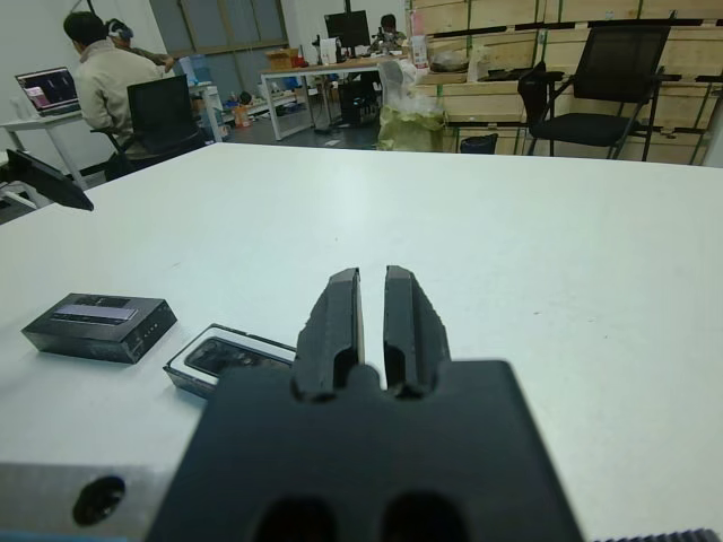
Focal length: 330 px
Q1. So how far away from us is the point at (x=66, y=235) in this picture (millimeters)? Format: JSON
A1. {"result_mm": 500}

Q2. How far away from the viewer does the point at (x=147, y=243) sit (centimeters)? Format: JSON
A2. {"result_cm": 45.3}

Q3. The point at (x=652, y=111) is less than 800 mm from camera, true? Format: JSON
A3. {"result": false}

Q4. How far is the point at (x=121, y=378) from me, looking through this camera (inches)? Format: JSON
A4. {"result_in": 10.2}

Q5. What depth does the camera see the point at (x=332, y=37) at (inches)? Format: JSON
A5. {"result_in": 131.4}

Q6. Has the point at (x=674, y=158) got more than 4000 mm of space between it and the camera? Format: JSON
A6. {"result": false}

